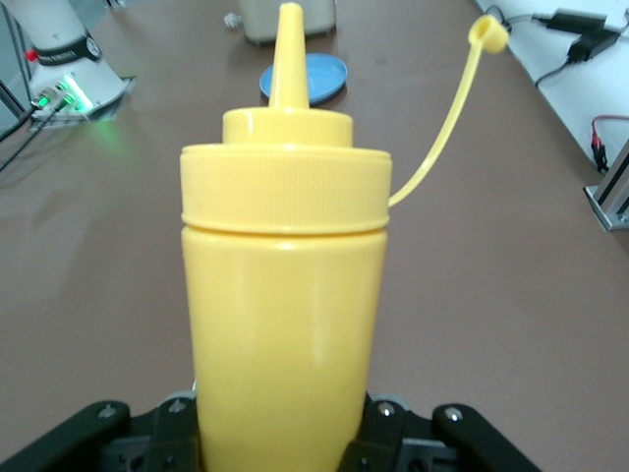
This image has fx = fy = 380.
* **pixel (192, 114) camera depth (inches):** 34.0
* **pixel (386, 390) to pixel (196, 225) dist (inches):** 16.2
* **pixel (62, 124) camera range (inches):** 35.9
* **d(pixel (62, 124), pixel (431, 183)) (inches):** 34.4
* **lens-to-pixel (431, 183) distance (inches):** 24.8
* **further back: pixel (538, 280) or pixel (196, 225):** pixel (538, 280)
